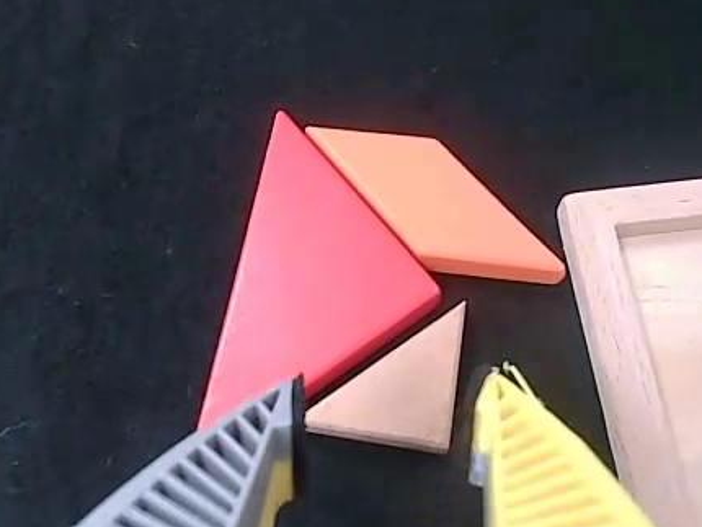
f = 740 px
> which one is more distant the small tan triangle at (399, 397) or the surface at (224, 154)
the surface at (224, 154)
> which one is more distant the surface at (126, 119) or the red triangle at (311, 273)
the surface at (126, 119)
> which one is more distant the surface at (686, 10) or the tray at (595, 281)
the surface at (686, 10)
